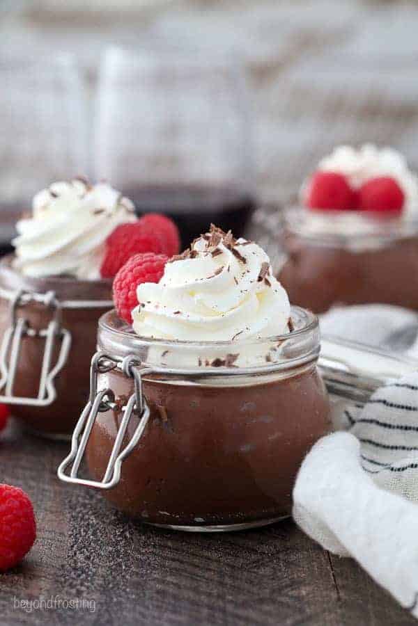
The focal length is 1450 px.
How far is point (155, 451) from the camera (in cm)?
46.9
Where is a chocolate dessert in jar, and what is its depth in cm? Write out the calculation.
Location: (203, 393)
Endpoints: (167, 526), (244, 241)
Apparent size = √((244 - 167)² + (526 - 241)²) = 295 px
Real size ≈ 9.7 cm
Distance from the camera = focal length · real size / apparent size = 1450 · 9.7 / 295 = 47.7 cm
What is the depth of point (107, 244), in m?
0.554
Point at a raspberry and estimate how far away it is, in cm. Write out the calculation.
Location: (135, 278)
Endpoints: (116, 310), (154, 254)
Apparent size = √((154 - 116)² + (310 - 254)²) = 68 px
Real size ≈ 2.3 cm
Distance from the camera = focal length · real size / apparent size = 1450 · 2.3 / 68 = 49.0 cm
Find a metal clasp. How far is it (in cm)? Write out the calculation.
Location: (102, 406)
Endpoints: (86, 485), (128, 356)
Apparent size = √((128 - 86)² + (485 - 356)²) = 136 px
Real size ≈ 4.4 cm
Distance from the camera = focal length · real size / apparent size = 1450 · 4.4 / 136 = 46.9 cm
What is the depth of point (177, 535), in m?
0.480
